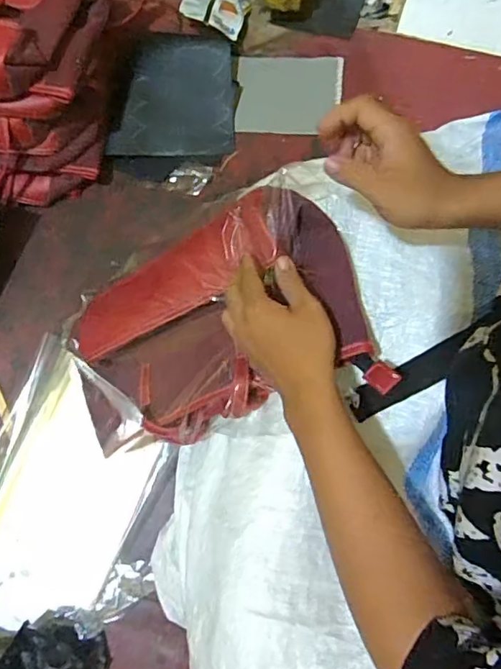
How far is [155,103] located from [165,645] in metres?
0.743

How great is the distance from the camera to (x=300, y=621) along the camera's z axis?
0.472 metres

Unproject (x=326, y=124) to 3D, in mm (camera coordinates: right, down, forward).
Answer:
(63, -175, 441)

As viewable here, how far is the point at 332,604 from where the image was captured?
485 mm

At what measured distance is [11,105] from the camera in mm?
647

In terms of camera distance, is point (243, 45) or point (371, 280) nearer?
point (371, 280)

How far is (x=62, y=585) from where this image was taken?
66.8 centimetres

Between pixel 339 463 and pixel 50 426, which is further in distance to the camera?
pixel 50 426

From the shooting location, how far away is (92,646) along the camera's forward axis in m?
0.652

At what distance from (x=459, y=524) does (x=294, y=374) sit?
6.59 inches

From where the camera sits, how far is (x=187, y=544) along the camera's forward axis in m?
0.607

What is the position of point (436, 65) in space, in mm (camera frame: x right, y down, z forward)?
(294, -426, 835)

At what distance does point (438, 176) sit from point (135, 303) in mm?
341

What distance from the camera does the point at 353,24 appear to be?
2.815ft

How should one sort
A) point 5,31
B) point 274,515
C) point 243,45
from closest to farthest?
point 274,515
point 5,31
point 243,45

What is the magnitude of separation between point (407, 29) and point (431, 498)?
2.406 feet

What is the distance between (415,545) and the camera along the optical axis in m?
0.377

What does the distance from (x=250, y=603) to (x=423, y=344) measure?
0.289 meters

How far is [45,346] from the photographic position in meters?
0.723

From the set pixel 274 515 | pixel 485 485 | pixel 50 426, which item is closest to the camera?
pixel 485 485

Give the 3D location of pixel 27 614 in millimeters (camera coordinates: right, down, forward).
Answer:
(-270, 338, 648)

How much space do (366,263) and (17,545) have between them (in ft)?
1.806

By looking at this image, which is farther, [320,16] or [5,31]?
[320,16]
